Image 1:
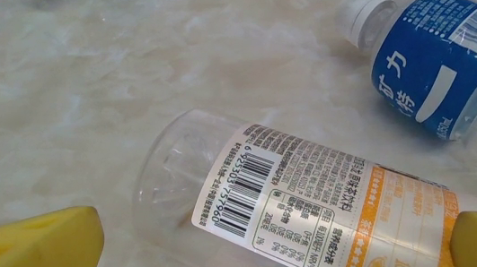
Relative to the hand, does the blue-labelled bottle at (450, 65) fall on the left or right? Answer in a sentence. It's right for the blue-labelled bottle at (450, 65).
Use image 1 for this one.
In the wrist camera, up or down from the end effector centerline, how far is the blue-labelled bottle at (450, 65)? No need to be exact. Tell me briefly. Roughly 2 centimetres up.
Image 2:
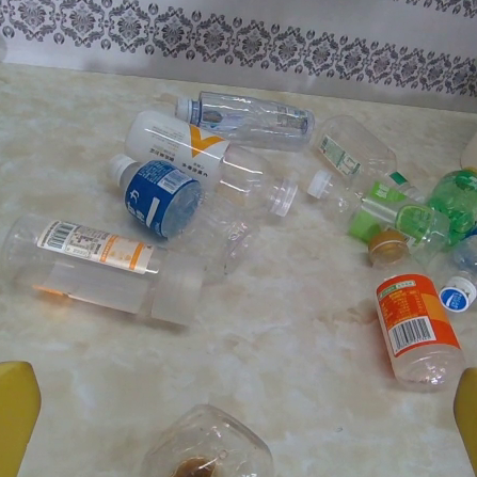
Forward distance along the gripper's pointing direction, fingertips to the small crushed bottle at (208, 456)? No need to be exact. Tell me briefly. Approx. 13 centimetres.
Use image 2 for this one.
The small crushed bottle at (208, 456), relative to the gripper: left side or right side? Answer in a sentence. I'm going with left.
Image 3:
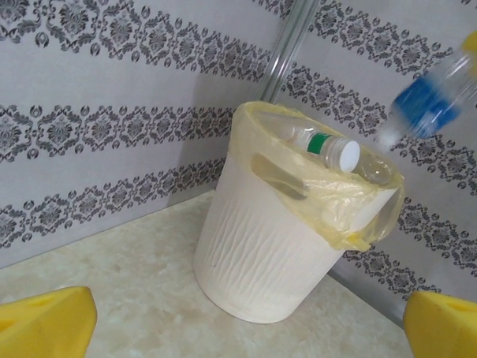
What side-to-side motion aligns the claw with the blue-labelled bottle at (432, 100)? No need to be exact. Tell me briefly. Maybe 21 centimetres right.
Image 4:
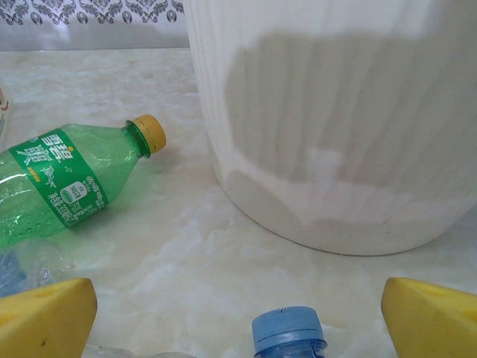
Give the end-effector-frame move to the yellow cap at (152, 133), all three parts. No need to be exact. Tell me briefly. 6 centimetres left, 1 centimetre up and 14 centimetres forward, gripper frame.
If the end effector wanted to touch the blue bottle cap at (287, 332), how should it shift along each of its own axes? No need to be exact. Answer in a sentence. 2 centimetres right, 4 centimetres down and 1 centimetre forward to get there.
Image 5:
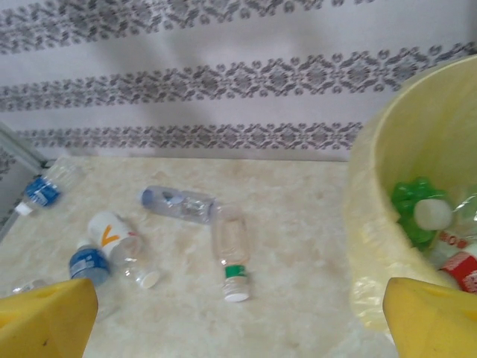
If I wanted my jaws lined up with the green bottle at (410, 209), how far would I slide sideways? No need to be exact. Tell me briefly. Close to 20 centimetres right.
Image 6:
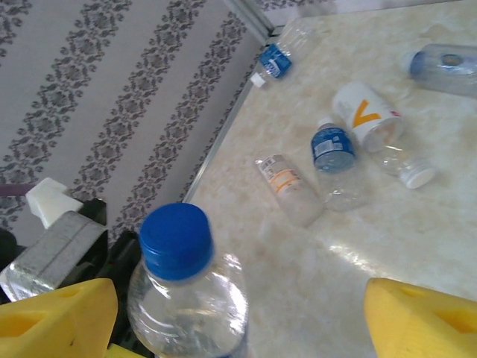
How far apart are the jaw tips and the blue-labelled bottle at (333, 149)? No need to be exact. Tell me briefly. About 38 centimetres from the blue-labelled bottle at (333, 149).
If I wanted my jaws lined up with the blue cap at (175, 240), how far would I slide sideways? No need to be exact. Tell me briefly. Should be 3 centimetres left.
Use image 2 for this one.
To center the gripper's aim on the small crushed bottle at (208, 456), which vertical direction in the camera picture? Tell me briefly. Down, as the camera sees it.
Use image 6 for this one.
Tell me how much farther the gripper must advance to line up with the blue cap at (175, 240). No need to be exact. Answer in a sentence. It's 3 centimetres.
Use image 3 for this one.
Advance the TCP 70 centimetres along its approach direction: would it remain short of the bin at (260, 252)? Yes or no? no
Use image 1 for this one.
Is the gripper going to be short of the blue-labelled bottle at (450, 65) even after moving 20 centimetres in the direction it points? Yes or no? no
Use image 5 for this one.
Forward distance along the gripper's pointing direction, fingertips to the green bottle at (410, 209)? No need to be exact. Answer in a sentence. I'd say 22 centimetres.
